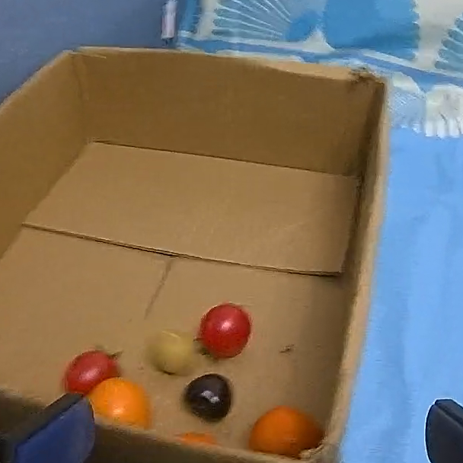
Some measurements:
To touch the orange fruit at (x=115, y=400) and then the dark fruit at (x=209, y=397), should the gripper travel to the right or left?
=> right
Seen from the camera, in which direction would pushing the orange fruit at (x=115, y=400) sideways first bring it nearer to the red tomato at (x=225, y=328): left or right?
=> right
